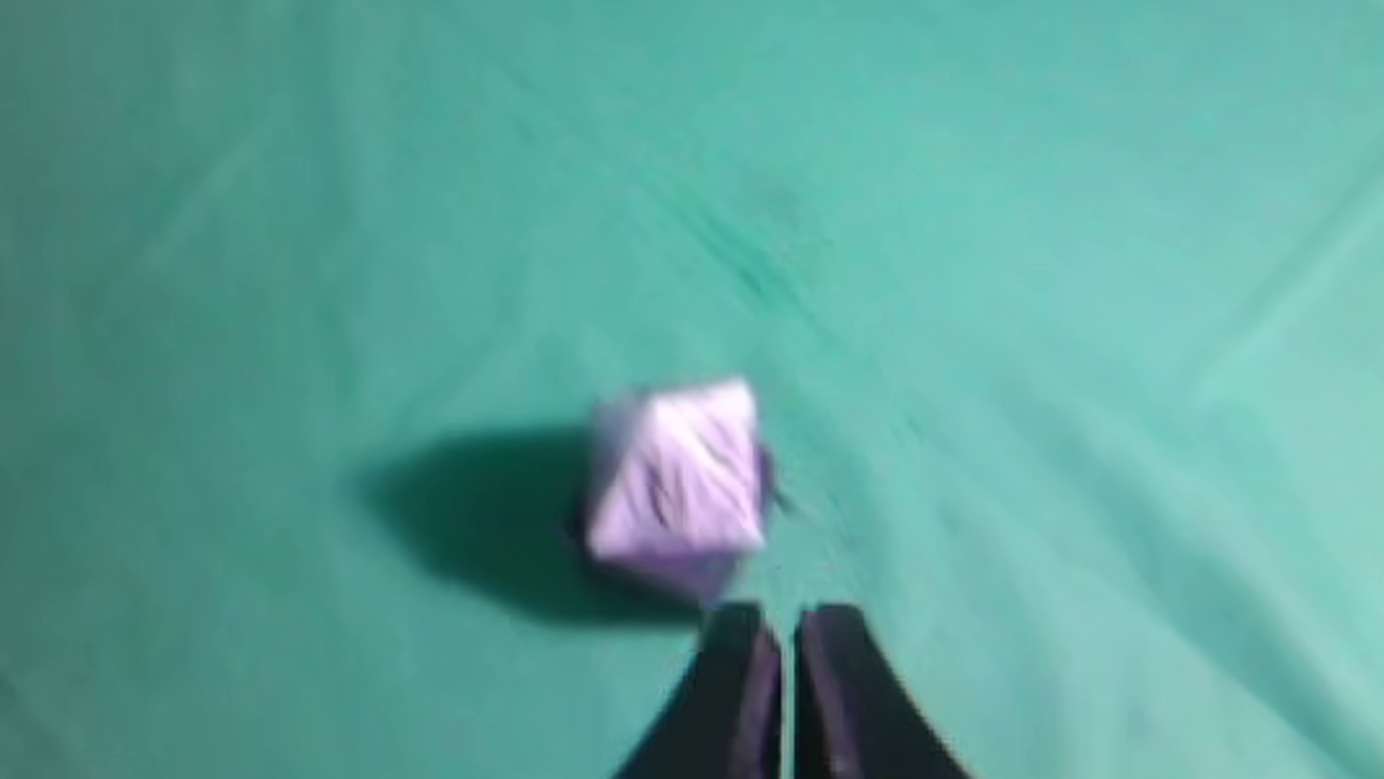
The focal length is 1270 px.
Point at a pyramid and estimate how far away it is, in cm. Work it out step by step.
Location: (681, 480)
Edges: (590, 478), (767, 499)
Size in pixels = √((767 - 590)² + (499 - 478)²) = 178 px
True size ≈ 6.3 cm
Depth = focal length · true size / size in pixels = 1270 · 6.3 / 178 = 44.9 cm
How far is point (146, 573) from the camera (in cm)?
51.7
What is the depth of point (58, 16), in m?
0.650
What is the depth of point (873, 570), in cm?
50.9
